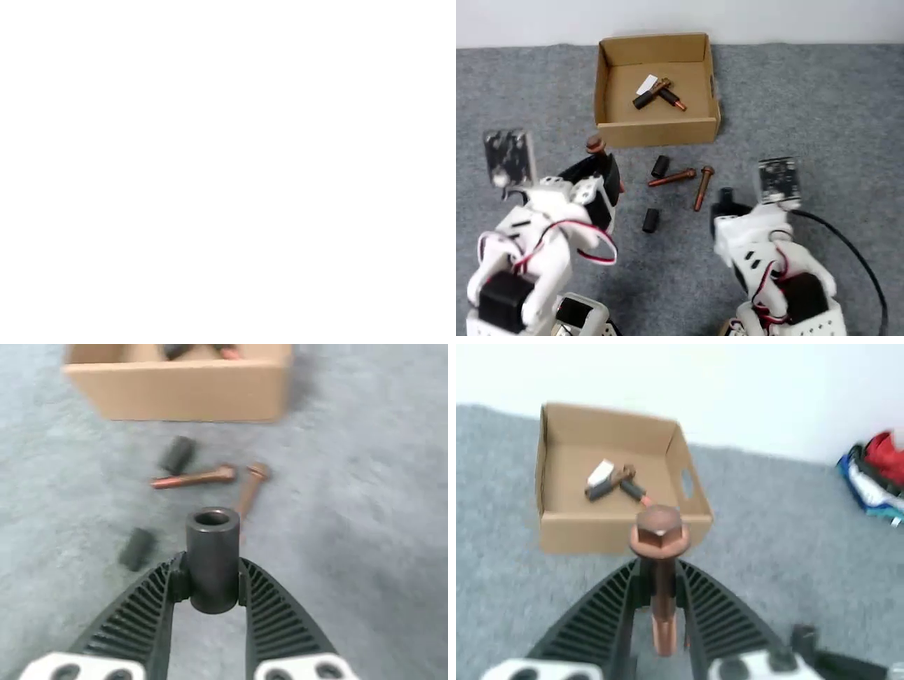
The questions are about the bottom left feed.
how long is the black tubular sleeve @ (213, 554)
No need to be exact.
Measured end to end, the black tubular sleeve @ (213, 554) is approximately 0.04 metres.
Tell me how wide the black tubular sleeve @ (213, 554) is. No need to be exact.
The black tubular sleeve @ (213, 554) is approximately 0.02 metres in width.
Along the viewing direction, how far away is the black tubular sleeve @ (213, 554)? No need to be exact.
The depth of the black tubular sleeve @ (213, 554) is 0.11 metres.
